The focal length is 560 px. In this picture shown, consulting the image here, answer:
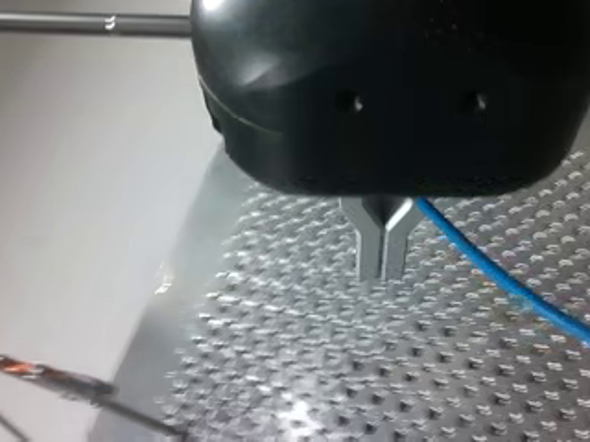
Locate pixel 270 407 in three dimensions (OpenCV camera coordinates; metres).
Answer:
(-0.018, 0.136, 0.405)

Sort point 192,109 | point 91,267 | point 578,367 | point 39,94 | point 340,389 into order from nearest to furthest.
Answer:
point 578,367 < point 340,389 < point 91,267 < point 192,109 < point 39,94

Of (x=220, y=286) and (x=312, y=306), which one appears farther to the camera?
(x=220, y=286)

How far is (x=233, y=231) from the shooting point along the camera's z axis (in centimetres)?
50.0

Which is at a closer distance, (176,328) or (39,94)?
(176,328)

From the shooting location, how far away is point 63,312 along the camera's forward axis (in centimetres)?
51.8

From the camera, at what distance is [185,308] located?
1.550 feet

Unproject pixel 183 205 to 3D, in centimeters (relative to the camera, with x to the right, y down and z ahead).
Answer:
(-10.7, -1.5, 55.0)

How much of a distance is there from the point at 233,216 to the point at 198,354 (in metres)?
0.13

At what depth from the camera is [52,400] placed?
46.8 centimetres

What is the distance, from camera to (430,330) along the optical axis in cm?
39.9

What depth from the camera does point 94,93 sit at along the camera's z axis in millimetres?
700

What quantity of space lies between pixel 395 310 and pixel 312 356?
0.07 m

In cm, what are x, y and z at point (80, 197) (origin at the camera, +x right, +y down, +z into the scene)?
(-22.0, -2.3, 59.9)

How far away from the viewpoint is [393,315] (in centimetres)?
41.4

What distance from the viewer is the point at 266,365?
0.42 meters

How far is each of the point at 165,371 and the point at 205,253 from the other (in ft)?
0.34

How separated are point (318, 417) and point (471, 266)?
0.521 feet

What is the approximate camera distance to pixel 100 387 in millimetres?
337

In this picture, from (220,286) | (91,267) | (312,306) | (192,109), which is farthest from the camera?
(192,109)

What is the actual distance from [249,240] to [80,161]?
0.25 meters

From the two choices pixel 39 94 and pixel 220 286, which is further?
pixel 39 94

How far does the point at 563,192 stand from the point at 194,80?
0.42m
